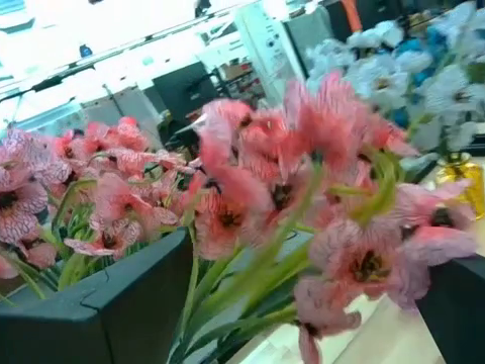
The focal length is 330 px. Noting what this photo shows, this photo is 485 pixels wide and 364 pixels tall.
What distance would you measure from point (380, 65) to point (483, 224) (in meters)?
0.39

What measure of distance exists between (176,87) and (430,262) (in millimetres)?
3392

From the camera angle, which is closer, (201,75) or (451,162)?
(451,162)

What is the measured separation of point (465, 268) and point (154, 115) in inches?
158.72

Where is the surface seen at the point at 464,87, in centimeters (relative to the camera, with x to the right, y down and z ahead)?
(13.0, -5.6, 18.2)

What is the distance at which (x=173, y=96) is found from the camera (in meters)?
3.25

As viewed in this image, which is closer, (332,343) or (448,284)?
(448,284)

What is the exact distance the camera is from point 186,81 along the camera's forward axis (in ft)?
10.84

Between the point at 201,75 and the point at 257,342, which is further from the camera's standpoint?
the point at 201,75

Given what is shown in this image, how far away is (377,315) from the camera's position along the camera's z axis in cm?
41.6

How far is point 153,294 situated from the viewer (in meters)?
0.08

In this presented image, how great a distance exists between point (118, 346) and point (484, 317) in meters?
0.08

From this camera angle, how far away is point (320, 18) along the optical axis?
210.00 inches

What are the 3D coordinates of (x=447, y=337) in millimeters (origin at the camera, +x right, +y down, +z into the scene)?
(52, 40, 78)

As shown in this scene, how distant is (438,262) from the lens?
0.08 metres

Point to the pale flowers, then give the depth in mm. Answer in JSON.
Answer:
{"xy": [386, 70], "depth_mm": 224}

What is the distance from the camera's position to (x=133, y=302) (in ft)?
0.23

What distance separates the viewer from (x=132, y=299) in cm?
7.0
